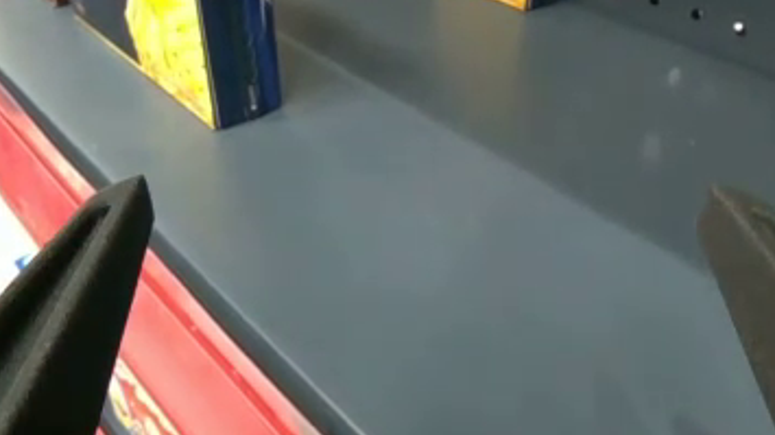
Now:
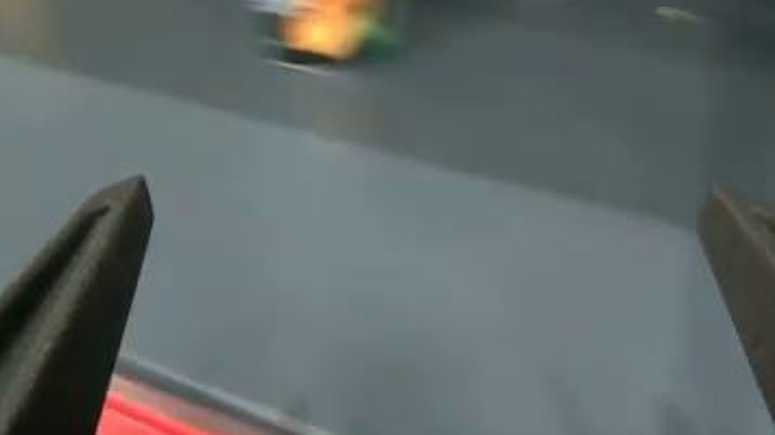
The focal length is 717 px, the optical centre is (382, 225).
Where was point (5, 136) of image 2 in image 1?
[635, 308]
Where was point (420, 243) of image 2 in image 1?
out of view
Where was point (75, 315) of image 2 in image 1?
on the gripper
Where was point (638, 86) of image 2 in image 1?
out of view
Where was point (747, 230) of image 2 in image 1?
on the gripper
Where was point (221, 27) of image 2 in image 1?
out of view
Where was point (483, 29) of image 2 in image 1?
out of view
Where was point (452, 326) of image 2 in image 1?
out of view
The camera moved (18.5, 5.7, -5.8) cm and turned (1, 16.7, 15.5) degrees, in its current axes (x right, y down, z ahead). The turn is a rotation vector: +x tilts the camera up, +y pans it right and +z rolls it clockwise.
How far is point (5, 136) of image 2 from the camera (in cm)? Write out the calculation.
In image 1: (635, 308)
Lens distortion: small
Without the rotation = (635, 308) rotated by (-1, -16.7, -15.5) degrees = (432, 276)
Shift in x = 432 - 5 = 427 px
Pixels from centre = 432 - 382 = 50 px
Depth = (focal length * move right - pixels from centre * move ahead) / shift = (717 * 18.5 - 50 * (-5.8)) / 427 = (13264.5 - (-290)) / 427 = 13554.5 / 427 = 31.7 cm
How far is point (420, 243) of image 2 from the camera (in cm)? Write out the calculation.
In image 1: out of view, so can't triangulate
Estimated depth ≈ 25.3 cm
